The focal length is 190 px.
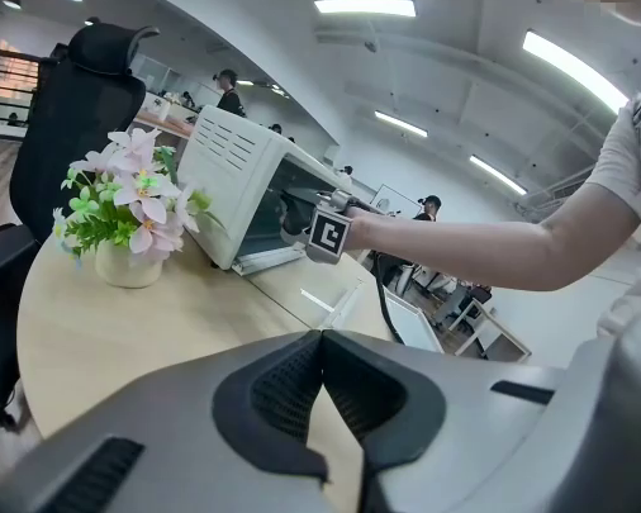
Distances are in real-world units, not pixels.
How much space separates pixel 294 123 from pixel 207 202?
5.368 m

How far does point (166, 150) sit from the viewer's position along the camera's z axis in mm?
190

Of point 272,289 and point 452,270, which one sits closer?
point 452,270

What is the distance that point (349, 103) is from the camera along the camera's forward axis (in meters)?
4.134

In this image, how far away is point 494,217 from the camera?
358.4 centimetres

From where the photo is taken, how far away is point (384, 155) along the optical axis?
178.71 inches

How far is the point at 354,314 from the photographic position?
1.595 ft

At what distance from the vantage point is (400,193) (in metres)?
4.500

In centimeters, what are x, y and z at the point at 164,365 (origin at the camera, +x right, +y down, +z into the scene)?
(-17.5, 12.7, 16.7)

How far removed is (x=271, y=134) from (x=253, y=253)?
0.818 feet

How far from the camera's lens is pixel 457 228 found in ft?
0.718

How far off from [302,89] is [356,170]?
2.523 m

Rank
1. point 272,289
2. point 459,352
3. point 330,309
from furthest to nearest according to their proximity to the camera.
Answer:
point 459,352, point 330,309, point 272,289

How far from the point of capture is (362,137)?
4.722 meters

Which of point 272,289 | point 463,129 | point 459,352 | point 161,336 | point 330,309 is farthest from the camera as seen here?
point 463,129

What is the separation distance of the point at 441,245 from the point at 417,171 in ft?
16.729

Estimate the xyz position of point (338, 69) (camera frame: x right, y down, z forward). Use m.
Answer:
(0.401, -3.973, 2.981)

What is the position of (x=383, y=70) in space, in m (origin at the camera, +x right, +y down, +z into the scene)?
(1.162, -3.368, 2.475)

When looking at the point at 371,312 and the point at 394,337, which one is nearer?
the point at 394,337

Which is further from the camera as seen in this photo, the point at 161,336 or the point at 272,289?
the point at 272,289

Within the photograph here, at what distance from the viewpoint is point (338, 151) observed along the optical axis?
504.4cm

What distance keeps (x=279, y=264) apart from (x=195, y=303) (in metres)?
0.256

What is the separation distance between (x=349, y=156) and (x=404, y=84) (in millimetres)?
2520
